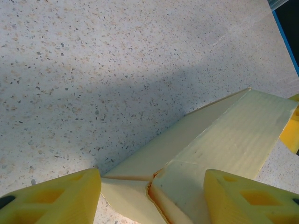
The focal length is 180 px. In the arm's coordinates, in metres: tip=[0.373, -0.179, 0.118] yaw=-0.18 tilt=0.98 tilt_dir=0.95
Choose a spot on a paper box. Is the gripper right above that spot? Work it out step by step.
Paper box: pixel (224, 140)
Where the gripper would land: (143, 178)
Error right in the picture ≈ 0.057 m
Error up in the picture ≈ 0.027 m
Picture right, in the arm's axes = (cos(yaw), sin(yaw)) = (cos(-0.18), sin(-0.18)) = (0.984, -0.179)
Picture up, in the arm's axes = (-sin(yaw), cos(yaw)) = (0.179, 0.984)
Move = error right × picture right + error up × picture up = 0.057 × (0.984, -0.179) + 0.027 × (0.179, 0.984) = (0.061, 0.016) m
Target = tip + move = (0.373, -0.179) + (0.061, 0.016) = (0.434, -0.163) m
Length of the move = √(0.061² + 0.016²) = 0.063 m
Lined up (within 0.02 m)? 0.063 ≥ 0.02, so no
